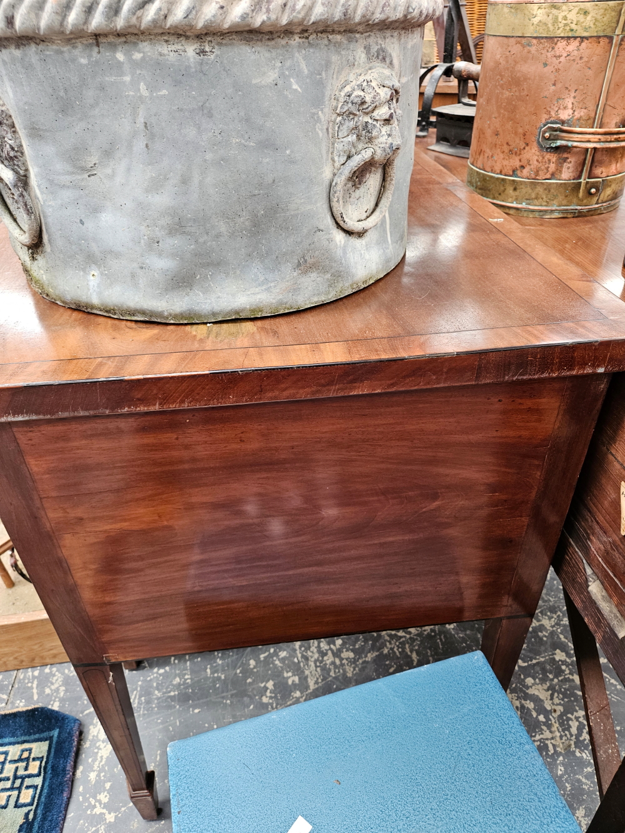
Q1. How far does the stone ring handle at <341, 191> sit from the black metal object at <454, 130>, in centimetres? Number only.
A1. 66.0

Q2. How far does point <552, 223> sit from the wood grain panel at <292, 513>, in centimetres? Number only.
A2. 48.9

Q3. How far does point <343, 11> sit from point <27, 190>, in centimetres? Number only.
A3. 30.1

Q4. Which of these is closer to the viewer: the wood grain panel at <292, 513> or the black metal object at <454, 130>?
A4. wood grain panel

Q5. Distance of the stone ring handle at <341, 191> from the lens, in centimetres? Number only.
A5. 67.8

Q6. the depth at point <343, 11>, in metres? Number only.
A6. 0.592

